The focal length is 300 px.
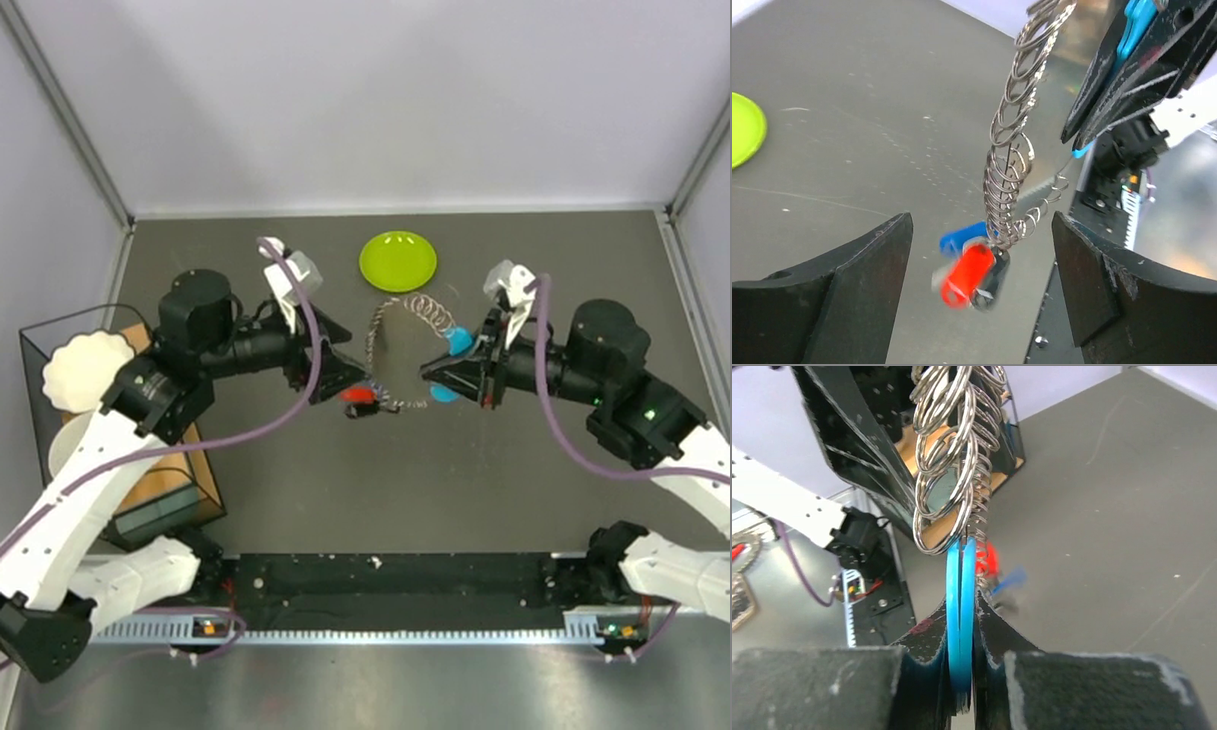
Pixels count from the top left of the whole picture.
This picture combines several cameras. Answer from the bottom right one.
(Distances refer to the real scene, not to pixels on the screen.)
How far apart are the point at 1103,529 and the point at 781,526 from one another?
2.518 ft

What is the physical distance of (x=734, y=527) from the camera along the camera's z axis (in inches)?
33.25

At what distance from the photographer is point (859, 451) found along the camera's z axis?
0.603 feet

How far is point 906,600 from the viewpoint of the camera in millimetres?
545

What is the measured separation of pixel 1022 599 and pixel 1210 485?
0.379 m

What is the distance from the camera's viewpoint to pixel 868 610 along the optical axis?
1.814 feet

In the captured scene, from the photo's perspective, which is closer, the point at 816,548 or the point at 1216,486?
the point at 1216,486

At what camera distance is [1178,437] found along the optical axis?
1.913ft

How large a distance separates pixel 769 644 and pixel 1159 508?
76.7cm

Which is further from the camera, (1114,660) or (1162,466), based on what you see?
(1162,466)

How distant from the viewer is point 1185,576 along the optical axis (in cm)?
43.4

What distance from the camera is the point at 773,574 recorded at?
689mm

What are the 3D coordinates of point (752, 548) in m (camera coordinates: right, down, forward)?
(-0.569, -0.005, 0.753)

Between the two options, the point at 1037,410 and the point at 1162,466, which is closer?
the point at 1162,466

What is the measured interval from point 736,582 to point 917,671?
0.851 meters

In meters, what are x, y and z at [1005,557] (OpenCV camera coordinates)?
(0.056, 0.013, 0.541)

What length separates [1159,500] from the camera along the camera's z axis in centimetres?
51.6
